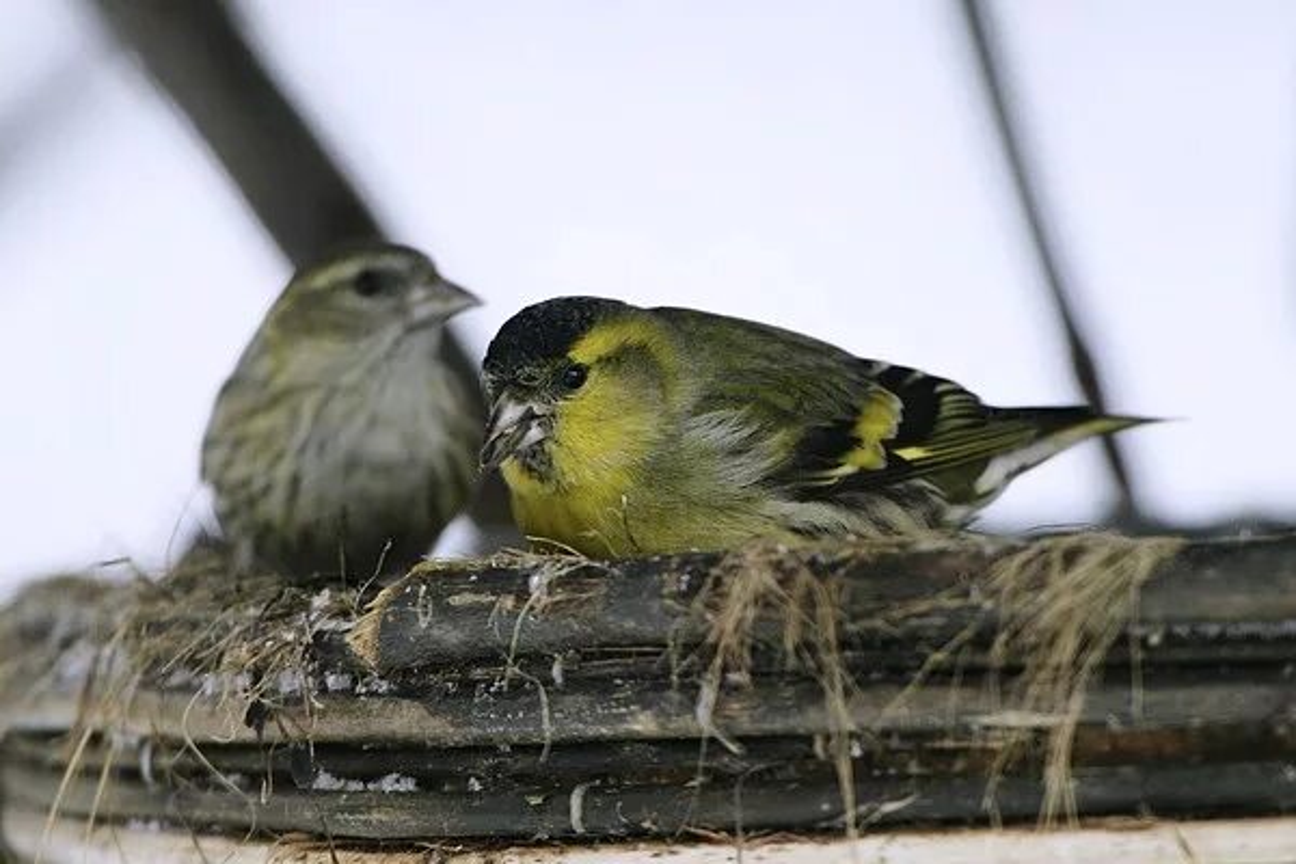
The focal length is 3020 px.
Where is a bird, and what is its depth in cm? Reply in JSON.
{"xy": [735, 433], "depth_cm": 49.3}
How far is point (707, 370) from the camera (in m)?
0.52
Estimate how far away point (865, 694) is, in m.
0.38
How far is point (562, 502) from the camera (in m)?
0.49
